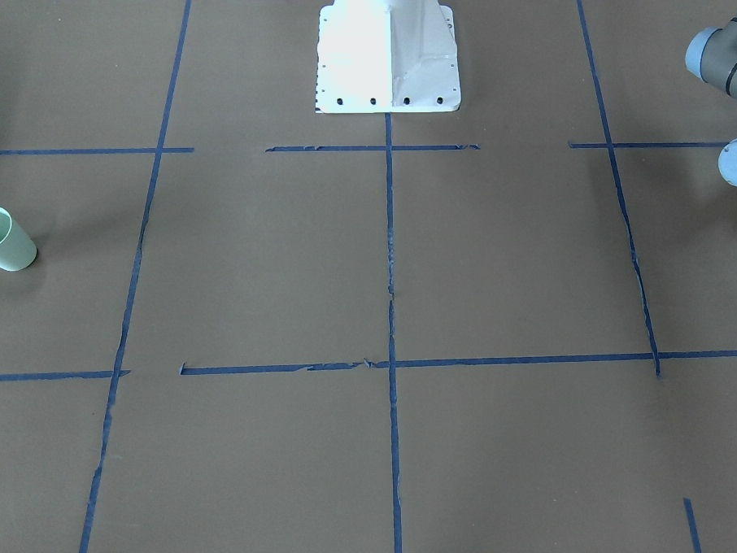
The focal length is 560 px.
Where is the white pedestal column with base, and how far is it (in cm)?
(373, 56), 100.0 cm
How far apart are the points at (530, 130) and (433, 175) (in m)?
0.21
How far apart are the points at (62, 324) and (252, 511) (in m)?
0.41
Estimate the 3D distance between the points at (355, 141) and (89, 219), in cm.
45.7
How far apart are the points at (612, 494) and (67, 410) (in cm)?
76.7
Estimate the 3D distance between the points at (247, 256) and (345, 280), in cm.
16.3
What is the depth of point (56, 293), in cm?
85.6
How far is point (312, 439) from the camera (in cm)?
78.5
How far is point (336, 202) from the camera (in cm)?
94.9
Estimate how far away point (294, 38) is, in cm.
109.3
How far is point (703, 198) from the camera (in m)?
0.98
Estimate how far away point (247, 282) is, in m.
0.88
